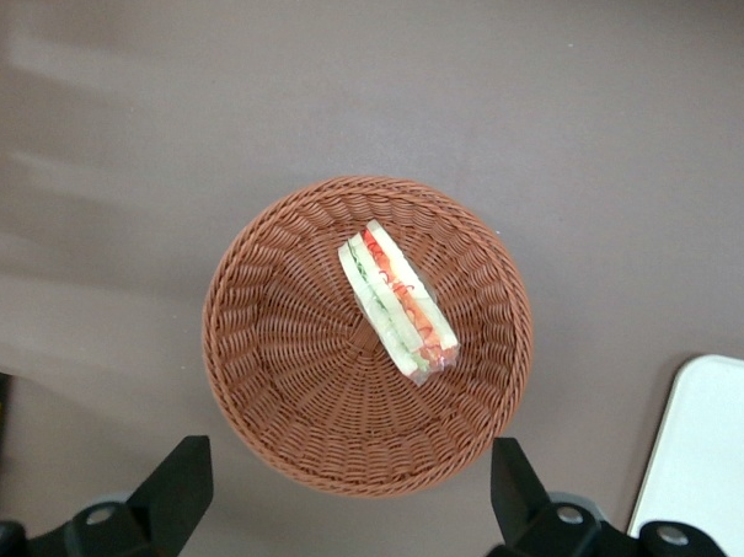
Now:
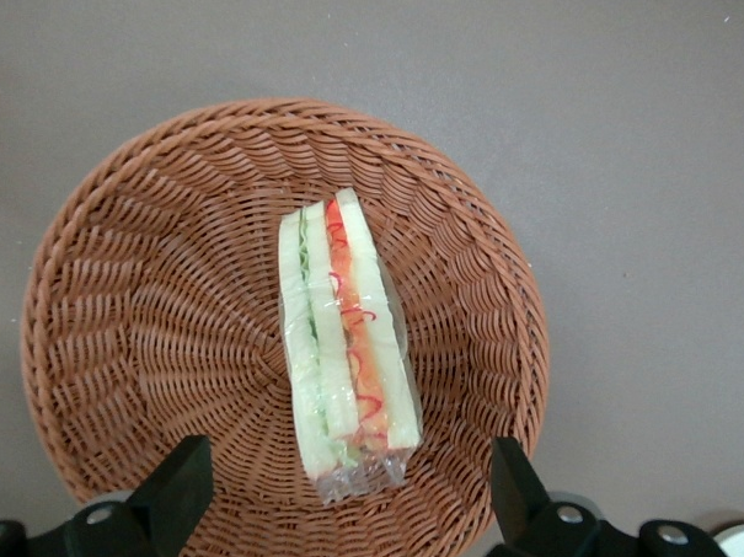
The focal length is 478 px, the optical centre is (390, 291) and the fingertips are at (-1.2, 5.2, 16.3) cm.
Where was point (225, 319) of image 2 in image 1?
[319, 323]
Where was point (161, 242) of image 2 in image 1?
[265, 288]
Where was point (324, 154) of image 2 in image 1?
[352, 204]
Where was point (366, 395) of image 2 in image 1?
[422, 327]
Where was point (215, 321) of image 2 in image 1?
[313, 327]
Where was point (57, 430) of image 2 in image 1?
[241, 420]
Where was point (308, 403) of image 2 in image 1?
[393, 340]
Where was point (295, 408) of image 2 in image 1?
[387, 347]
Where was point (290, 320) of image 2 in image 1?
[366, 303]
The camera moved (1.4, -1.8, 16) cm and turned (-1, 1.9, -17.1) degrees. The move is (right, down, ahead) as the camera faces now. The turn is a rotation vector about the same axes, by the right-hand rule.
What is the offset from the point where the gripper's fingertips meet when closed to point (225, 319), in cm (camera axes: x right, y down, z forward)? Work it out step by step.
Same point in image 1: (319, 323)
Lens distortion: small
Corrected for the turn = (319, 323) rotated by (1, -1.9, 17.1) degrees = (298, 290)
Shift in x = 298 - 225 = 73 px
Pixels from centre = 298 - 390 = -92 px
Depth = (focal length * move right - pixels from centre * move ahead) / shift = (478 * 1.4 - (-92) * 16) / 73 = (669.2 - (-1472)) / 73 = 2141.2 / 73 = 29.3 cm
Right of the camera = (x - centre x) * depth / focal length = (225 - 390) * 29.3 / 478 = -10.1 cm
Down from the camera = (y - centre y) * depth / focal length = (319 - 291) * 29.3 / 478 = 1.7 cm
From the fingertips = (right, down, depth) - fingertips = (-10.1, 1.7, 29.3) - (-1.2, 5.2, 16.3) = (-8.9, -3.5, 13.0) cm
If I closed now, would that point be between the fingertips? no
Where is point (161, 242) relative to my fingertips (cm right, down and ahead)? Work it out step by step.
Same point in image 1: (265, 288)
Lens distortion: small
Corrected for the turn = (265, 288) rotated by (1, -1.9, 17.1) degrees = (256, 240)
Shift in x = 256 - 161 = 95 px
Pixels from centre = 256 - 390 = -134 px
Depth = (focal length * move right - pixels from centre * move ahead) / shift = (478 * 1.4 - (-134) * 16) / 95 = (669.2 - (-2144)) / 95 = 2813.2 / 95 = 29.6 cm
Right of the camera = (x - centre x) * depth / focal length = (161 - 390) * 29.6 / 478 = -14.2 cm
Down from the camera = (y - centre y) * depth / focal length = (242 - 291) * 29.6 / 478 = -3.0 cm
From the fingertips = (right, down, depth) - fingertips = (-14.2, -3.0, 29.6) - (-1.2, 5.2, 16.3) = (-13.0, -8.2, 13.3) cm
If I closed now, would that point be between the fingertips? no
